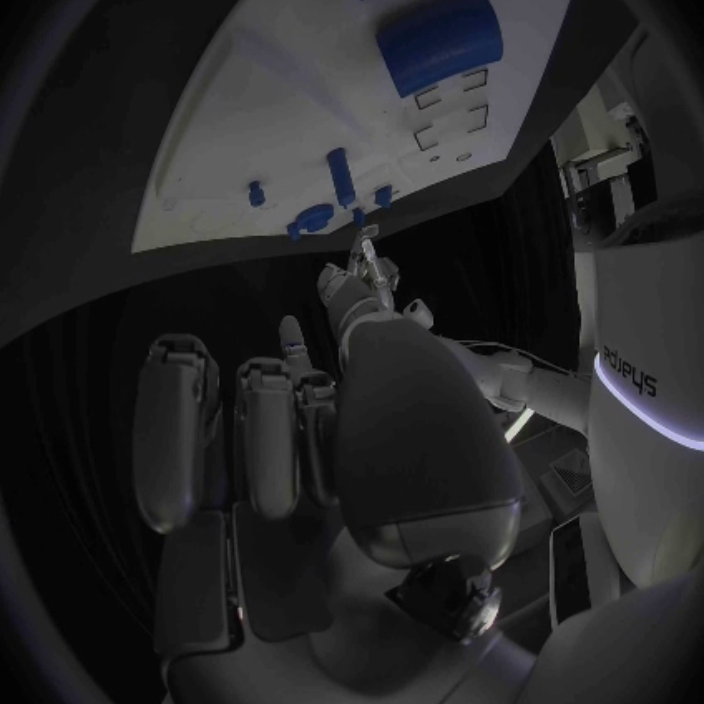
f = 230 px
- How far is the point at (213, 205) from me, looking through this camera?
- 173 millimeters.
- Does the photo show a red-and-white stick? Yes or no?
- No.
